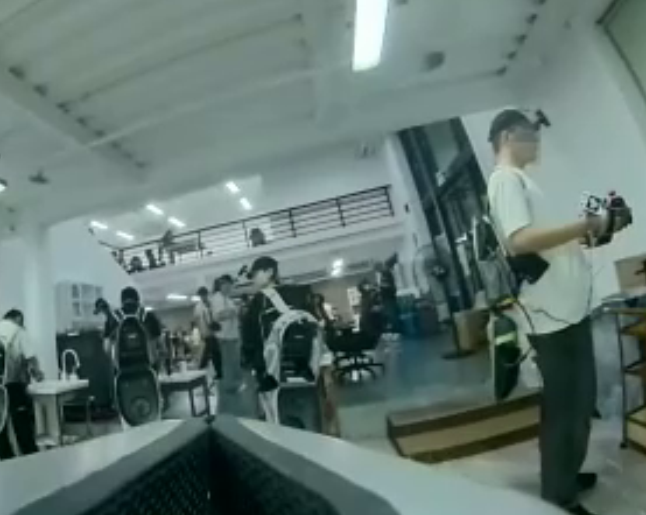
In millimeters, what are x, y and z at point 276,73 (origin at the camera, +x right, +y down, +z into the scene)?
(-280, -1330, 2363)

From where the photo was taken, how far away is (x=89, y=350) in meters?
2.781

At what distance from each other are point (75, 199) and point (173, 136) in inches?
52.64

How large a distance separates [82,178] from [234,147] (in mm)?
1521

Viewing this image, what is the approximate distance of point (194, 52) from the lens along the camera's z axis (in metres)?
1.891

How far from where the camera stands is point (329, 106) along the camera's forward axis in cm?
284.4

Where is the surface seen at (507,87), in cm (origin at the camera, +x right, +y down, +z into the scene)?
(179.6, -153.0, 313.4)

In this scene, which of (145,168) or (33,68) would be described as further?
(145,168)

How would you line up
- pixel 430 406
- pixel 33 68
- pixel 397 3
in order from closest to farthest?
1. pixel 33 68
2. pixel 397 3
3. pixel 430 406

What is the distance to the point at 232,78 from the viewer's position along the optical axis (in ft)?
7.413

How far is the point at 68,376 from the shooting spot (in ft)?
8.611

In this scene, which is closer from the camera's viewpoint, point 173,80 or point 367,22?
point 367,22

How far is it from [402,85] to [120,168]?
101.31 inches

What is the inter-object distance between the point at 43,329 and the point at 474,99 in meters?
4.805

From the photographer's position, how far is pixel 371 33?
5.855ft

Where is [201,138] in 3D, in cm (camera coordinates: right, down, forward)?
(-103.2, -106.7, 287.9)

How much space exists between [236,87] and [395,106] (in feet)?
4.810

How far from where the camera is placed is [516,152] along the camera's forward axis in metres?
1.472

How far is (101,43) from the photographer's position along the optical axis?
1.521 metres

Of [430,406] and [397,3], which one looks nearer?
[397,3]

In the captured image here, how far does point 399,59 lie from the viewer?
258.2 centimetres

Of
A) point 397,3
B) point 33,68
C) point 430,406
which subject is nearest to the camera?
point 33,68

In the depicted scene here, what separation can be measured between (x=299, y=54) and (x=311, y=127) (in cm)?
86.1
